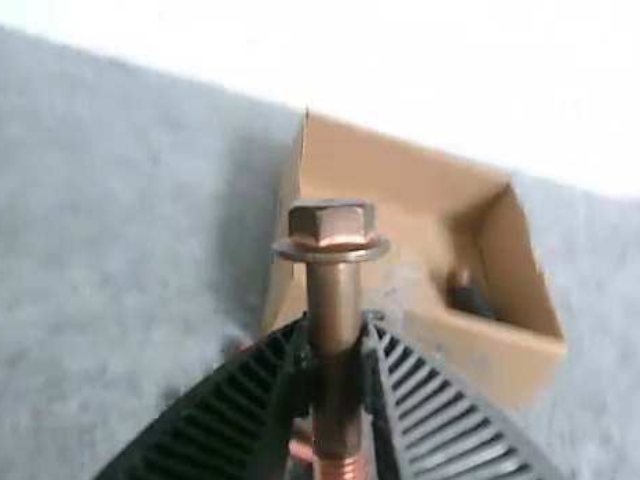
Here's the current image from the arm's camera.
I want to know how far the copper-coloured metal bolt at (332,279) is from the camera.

0.114m

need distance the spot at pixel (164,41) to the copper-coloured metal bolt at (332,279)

0.388m

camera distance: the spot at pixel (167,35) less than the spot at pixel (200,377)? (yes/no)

no

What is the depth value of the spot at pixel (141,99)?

0.433m

